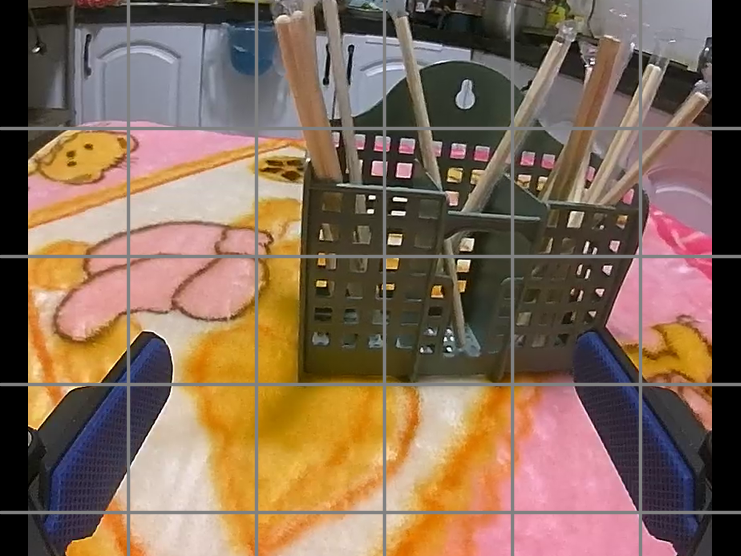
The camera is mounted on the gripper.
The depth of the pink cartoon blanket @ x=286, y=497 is 19.0 cm.
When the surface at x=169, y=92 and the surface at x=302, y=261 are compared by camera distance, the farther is the surface at x=169, y=92.
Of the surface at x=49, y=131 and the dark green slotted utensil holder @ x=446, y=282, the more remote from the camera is the surface at x=49, y=131.
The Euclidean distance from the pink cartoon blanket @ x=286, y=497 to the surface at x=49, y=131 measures 137.0 cm.
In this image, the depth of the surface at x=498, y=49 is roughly 120.8 cm.
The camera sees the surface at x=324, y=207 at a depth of 21.1 cm.
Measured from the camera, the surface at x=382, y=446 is 22.2 cm away.
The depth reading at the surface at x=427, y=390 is 25.9 cm.
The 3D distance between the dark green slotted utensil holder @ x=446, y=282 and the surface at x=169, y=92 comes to 137.6 cm.
